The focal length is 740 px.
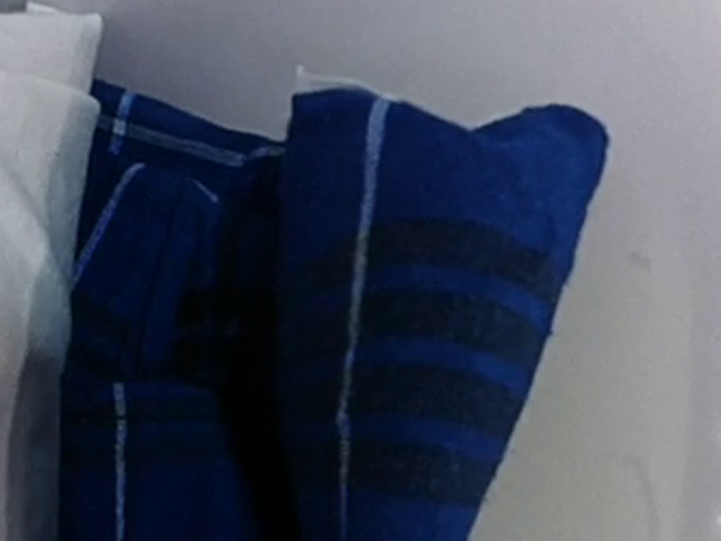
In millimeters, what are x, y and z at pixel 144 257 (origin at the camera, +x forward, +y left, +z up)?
(142, 42, 3)

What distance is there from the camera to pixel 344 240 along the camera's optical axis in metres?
0.090

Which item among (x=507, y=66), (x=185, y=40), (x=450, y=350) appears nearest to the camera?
(x=450, y=350)

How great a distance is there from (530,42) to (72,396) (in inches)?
3.93

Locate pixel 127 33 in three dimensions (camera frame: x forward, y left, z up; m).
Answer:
(0.135, 0.045, 0.047)

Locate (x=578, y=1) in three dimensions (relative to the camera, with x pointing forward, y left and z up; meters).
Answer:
(0.100, -0.031, 0.040)

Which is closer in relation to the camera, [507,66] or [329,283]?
[329,283]

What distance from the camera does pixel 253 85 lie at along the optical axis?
14.2cm

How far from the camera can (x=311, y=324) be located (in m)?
0.090

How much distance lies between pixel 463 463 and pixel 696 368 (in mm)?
37

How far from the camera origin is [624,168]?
103mm

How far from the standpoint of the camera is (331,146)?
0.095 metres

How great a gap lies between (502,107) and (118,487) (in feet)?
0.299

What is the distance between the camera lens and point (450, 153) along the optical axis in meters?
0.091

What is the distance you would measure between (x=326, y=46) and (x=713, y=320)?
80mm

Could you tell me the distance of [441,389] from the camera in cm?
8.4

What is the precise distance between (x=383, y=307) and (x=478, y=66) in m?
0.051

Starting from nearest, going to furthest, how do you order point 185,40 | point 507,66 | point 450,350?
1. point 450,350
2. point 507,66
3. point 185,40

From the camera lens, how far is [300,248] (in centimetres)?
9.4

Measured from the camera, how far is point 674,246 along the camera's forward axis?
0.321ft

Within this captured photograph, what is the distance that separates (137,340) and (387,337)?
68mm

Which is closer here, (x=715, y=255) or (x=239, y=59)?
(x=715, y=255)

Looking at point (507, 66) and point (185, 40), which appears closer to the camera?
point (507, 66)
